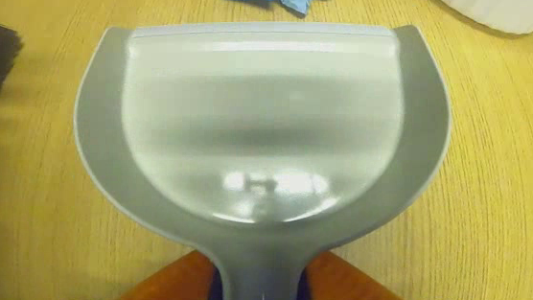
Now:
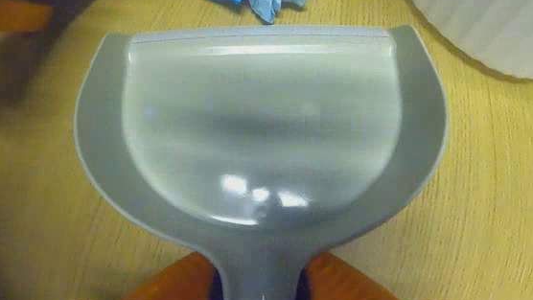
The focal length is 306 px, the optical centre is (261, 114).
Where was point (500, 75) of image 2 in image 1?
[502, 34]
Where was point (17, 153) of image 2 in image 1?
[60, 200]
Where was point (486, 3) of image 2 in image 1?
out of view
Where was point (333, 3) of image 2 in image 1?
out of view
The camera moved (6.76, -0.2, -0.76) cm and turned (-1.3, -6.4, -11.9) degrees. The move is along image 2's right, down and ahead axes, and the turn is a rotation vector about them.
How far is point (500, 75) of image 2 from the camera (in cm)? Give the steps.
Match in image 1: (502, 34)
Lens distortion: too large to triangulate
Depth ≈ 19.6 cm
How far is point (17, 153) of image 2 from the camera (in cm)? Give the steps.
Match in image 1: (60, 200)
Lens distortion: too large to triangulate
Depth ≈ 17.7 cm
